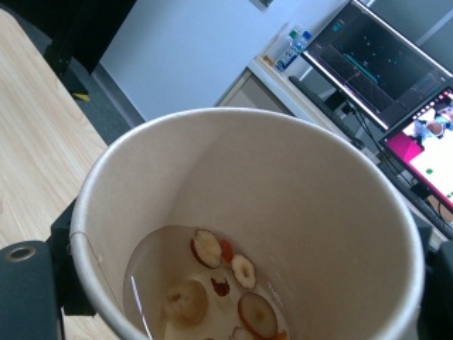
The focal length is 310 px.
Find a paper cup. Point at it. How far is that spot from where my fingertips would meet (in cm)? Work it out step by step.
Where the fingertips would meet: pixel (223, 187), depth ≈ 11.2 cm
Paper cup: pixel (254, 234), depth ≈ 12.6 cm
Forward = object depth − fingertip depth = 12.6 − 11.2 = 1.4 cm
Right of the fingertips ≈ 1.4 cm
Down from the fingertips ≈ 2.0 cm
Straight-line distance = √(forward² + right² + down²) = √(1.4² + 1.4² + 2.0²) = 2.8 cm
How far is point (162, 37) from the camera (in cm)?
160.4
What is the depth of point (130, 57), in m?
1.73
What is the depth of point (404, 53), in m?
1.46
